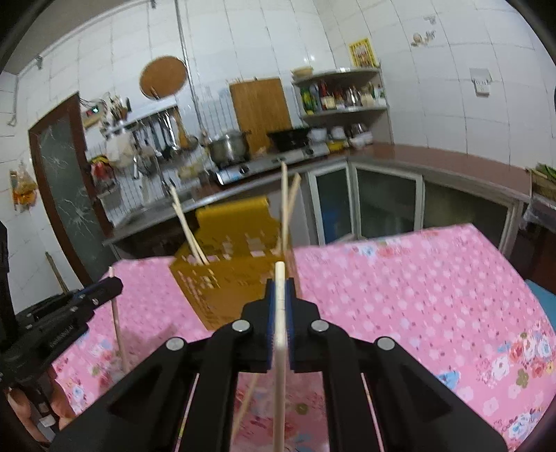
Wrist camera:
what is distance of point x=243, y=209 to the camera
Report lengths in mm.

~281 millimetres

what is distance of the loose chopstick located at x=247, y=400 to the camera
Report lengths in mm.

~185 millimetres

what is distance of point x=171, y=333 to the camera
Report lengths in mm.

~294 millimetres

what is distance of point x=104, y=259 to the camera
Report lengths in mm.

~1332 millimetres

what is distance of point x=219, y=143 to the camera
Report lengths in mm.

~1133 millimetres

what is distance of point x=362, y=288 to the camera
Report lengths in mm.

~312 millimetres

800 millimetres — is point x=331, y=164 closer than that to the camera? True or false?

False

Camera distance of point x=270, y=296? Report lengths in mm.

~102 millimetres

